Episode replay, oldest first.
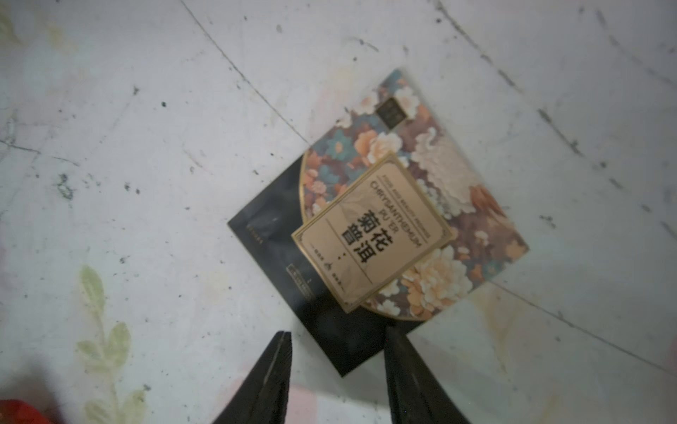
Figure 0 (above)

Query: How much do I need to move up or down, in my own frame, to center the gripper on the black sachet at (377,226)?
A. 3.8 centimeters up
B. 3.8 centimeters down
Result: A.
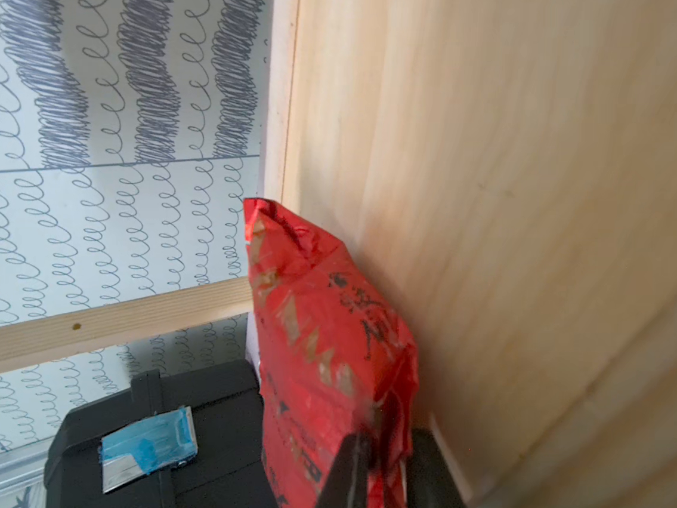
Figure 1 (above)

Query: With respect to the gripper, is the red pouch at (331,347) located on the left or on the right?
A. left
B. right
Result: A.
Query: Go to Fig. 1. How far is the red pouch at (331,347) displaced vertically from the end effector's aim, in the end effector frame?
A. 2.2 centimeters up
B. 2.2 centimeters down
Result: A.
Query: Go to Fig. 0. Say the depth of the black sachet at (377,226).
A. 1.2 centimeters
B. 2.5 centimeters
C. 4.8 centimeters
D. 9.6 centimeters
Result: D.
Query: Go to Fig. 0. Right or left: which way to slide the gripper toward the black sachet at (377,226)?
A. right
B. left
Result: A.
